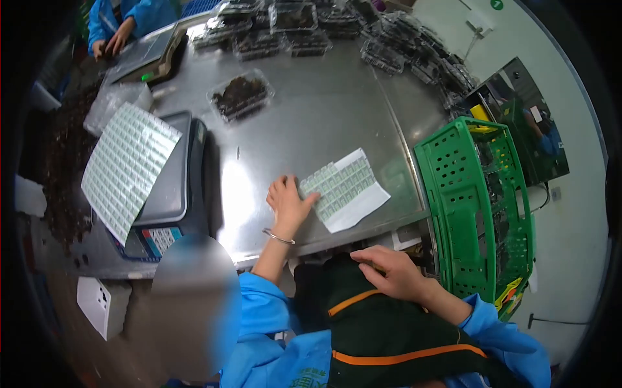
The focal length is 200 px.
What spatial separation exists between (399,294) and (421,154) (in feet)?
1.459

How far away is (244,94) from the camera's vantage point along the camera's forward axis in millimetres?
465

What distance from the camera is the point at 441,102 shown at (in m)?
0.691

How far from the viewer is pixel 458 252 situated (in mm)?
455

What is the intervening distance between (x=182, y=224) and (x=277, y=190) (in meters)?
0.223

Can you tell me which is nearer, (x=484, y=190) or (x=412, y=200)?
(x=484, y=190)

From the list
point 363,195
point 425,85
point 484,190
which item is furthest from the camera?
point 425,85

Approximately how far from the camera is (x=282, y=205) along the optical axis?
0.403m

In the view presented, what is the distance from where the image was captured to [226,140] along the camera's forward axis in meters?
0.485

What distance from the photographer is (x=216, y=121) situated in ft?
1.602

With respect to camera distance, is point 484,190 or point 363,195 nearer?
point 484,190

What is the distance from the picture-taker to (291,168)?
1.649 ft

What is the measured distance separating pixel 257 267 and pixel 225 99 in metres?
0.433

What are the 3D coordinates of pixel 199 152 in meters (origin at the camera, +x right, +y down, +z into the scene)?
(-0.282, -0.094, 0.403)

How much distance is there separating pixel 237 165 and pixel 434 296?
1.689 feet

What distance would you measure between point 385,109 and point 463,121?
0.291 m

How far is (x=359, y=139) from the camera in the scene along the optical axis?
559 mm

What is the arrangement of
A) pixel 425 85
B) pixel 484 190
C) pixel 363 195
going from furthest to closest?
pixel 425 85, pixel 363 195, pixel 484 190

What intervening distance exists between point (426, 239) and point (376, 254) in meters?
0.398

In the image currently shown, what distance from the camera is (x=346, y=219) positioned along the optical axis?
0.495 m

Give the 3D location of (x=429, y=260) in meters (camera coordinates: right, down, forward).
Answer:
(0.366, 0.225, 0.552)

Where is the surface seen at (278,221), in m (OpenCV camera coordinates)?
(-0.078, 0.059, 0.382)
